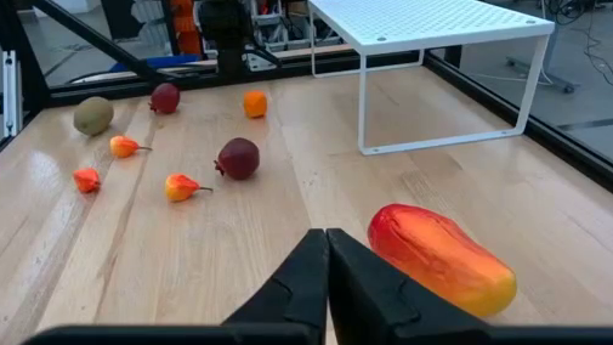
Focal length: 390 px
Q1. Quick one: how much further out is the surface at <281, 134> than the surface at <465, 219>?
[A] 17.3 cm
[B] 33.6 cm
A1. A

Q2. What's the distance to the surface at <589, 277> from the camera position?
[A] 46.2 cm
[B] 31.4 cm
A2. B

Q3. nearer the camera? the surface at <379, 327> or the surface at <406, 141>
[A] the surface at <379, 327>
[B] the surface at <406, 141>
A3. A

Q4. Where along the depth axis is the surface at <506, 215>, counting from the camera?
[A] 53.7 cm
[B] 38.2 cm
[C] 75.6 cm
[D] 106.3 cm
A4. B

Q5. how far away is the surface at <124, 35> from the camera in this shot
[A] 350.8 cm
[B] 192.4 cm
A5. A

